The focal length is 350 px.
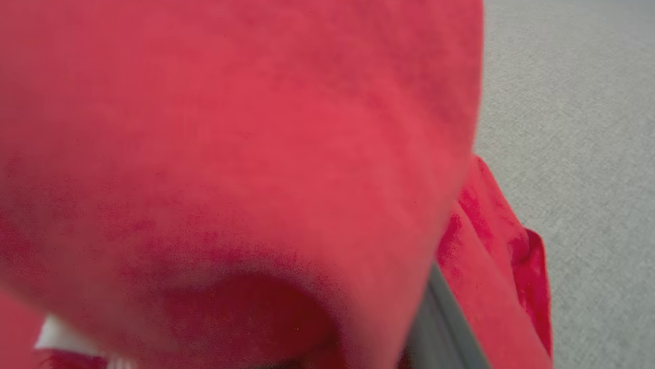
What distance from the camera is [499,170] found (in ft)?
0.756

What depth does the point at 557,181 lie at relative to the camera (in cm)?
22.6

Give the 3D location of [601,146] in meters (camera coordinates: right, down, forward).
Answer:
(0.213, -0.029, 0.254)

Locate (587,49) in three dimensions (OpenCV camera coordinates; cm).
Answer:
(30.4, -15.7, 37.5)

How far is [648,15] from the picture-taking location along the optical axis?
482 mm

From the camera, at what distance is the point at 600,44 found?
0.386 meters

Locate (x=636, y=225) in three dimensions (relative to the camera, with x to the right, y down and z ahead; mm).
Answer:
(196, 27, 205)

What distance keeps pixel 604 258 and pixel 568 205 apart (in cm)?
3.8

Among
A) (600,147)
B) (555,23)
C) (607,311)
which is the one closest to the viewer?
(607,311)

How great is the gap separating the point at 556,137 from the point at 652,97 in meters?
0.160

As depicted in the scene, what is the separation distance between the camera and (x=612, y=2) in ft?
1.694

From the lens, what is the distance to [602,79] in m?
0.326

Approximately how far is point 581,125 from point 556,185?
0.289ft

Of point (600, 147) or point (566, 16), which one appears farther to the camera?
point (566, 16)

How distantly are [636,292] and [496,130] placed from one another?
136 mm

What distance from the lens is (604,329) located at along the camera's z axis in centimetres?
16.3

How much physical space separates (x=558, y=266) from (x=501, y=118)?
131 millimetres

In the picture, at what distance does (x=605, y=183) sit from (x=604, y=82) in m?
0.161

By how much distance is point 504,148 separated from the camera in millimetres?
246

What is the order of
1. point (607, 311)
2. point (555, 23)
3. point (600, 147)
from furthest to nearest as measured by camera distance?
point (555, 23), point (600, 147), point (607, 311)

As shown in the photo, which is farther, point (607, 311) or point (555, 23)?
point (555, 23)

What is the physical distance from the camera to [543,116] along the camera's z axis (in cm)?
27.6
